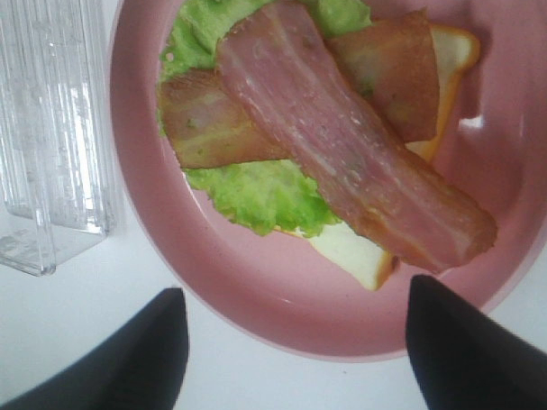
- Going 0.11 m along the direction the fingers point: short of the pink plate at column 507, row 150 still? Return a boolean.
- False
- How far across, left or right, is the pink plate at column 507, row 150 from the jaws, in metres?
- 0.081 m right
